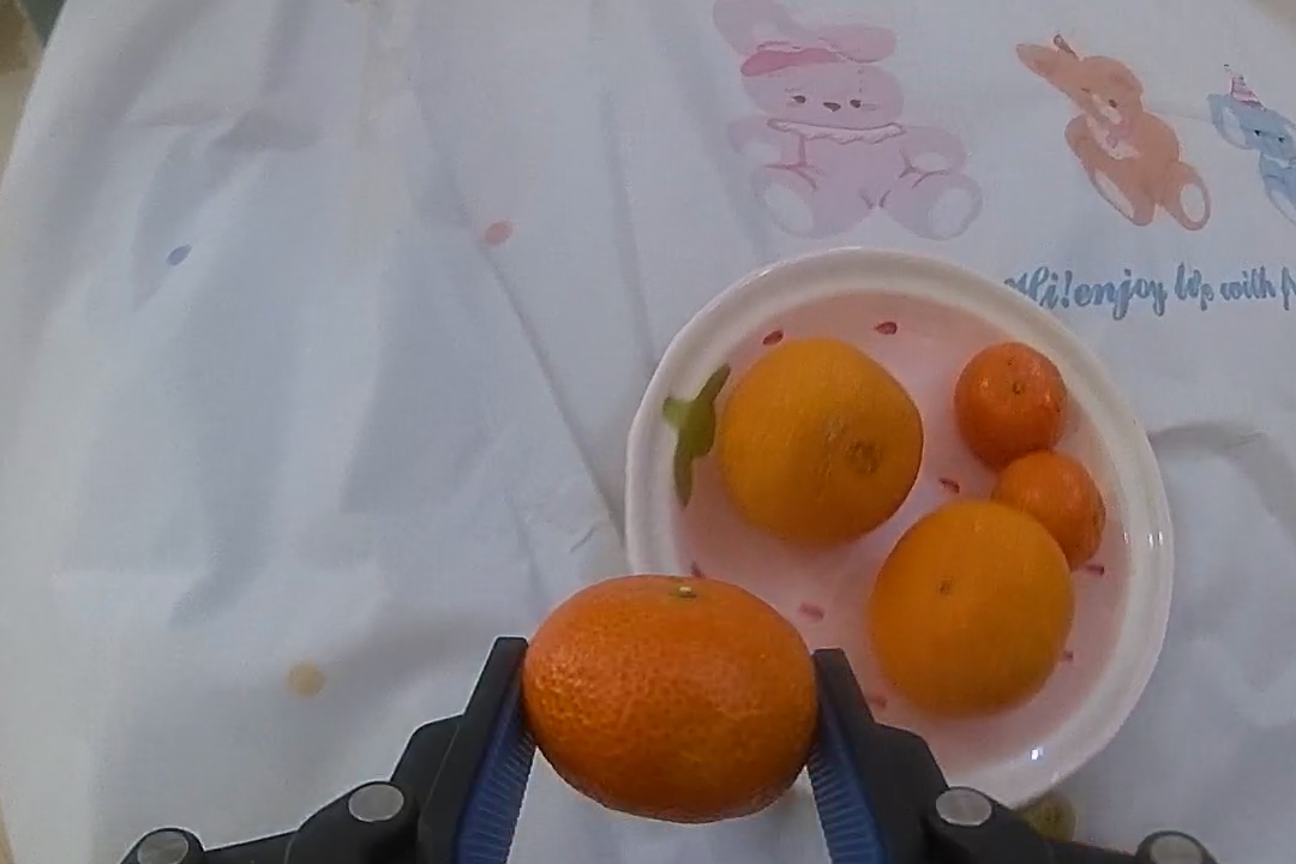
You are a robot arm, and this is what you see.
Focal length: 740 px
> Disregarding distance from the camera, which is smaller: the large orange at (819, 437) or the small orange fruit at (665, 691)?
The small orange fruit.
> Holding the camera still, in which sideways direction must the plate at (918, 317) be moved to be centred in the image?
Left.
> Would a robot that picked up the small orange fruit at (665, 691) and carried it to the plate at (918, 317) need to move it farther from the camera or closer to the camera?
Farther.
> In camera depth, does carrying the small orange fruit at (665, 691) to the large orange at (819, 437) take it farther from the lens or closer to the lens?
Farther.
> Answer right or left: where is the plate at (918, 317) relative to the small orange fruit at (665, 691) in the photo?
Right.
> In screen terms, is the plate at (918, 317) up or down from the small orange fruit at (665, 691)?
Up.
> Take the large orange at (819, 437) as the reference point: in the frame, is the small orange fruit at (665, 691) up or down from it?
Down.
